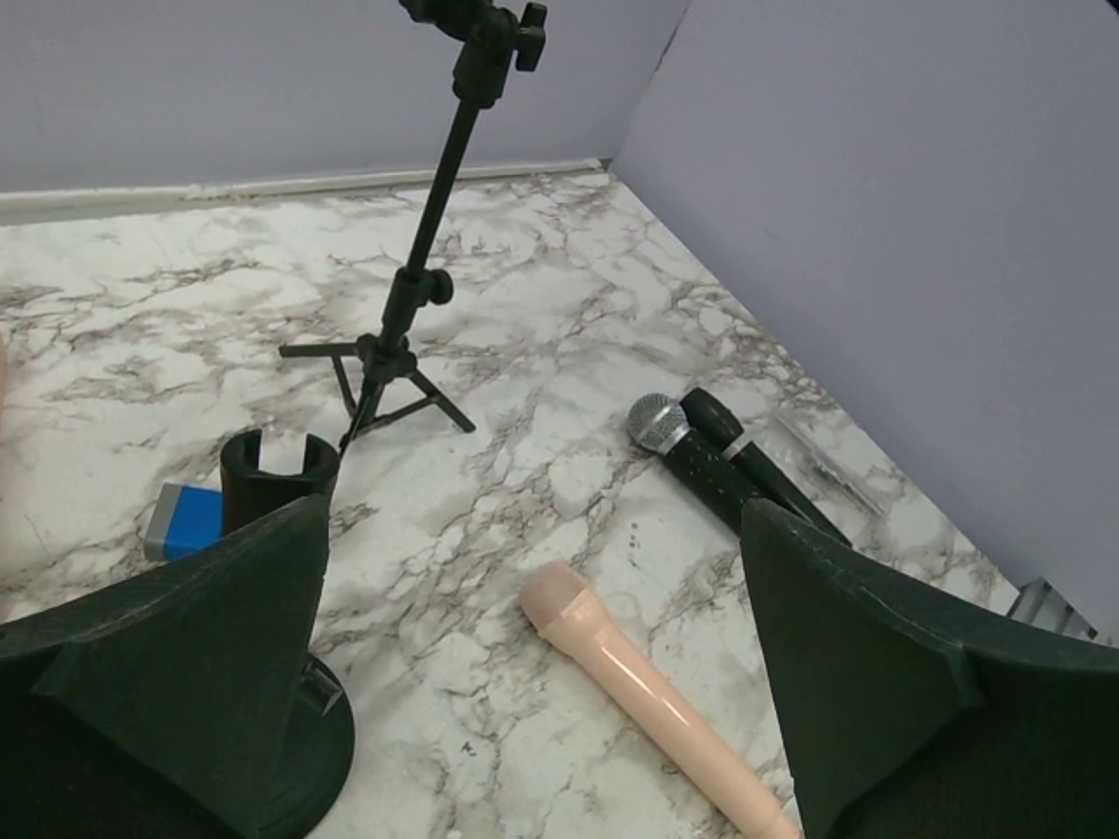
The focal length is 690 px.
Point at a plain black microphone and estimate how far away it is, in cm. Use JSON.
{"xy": [658, 427], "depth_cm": 59.2}
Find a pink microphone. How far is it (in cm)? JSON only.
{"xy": [562, 603], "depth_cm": 44.1}
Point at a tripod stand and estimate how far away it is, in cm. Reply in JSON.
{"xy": [492, 34], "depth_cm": 28.9}
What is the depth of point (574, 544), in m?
0.53
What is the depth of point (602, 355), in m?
0.69
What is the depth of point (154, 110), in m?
0.54
